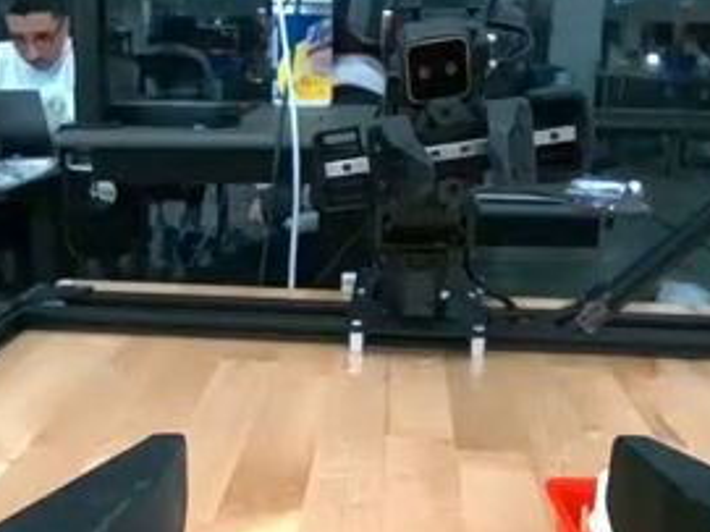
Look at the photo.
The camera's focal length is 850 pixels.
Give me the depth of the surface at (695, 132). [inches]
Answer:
Depth: 130.9 inches.
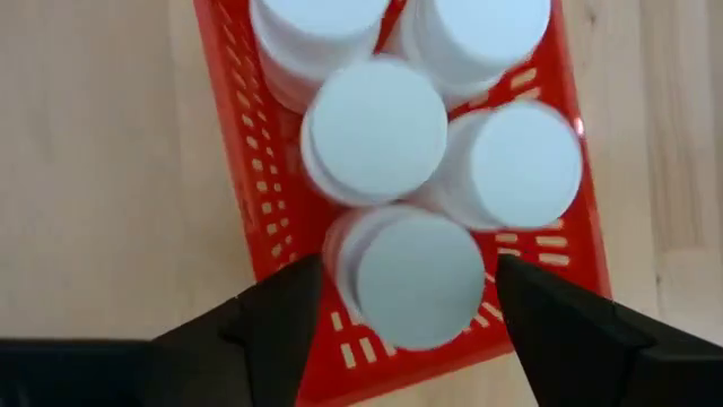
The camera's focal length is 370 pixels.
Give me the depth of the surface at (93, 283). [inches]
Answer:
Depth: 5.9 inches.
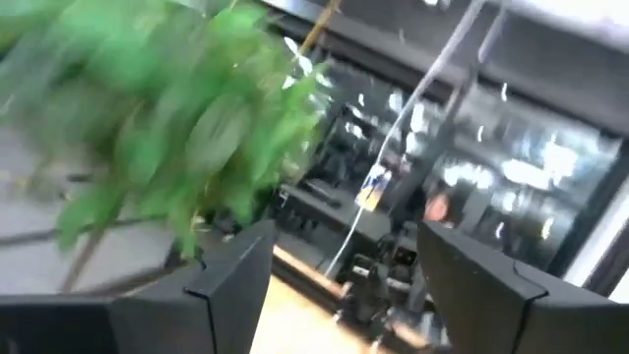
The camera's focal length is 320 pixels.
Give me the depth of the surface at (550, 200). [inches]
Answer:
Depth: 105.5 inches.
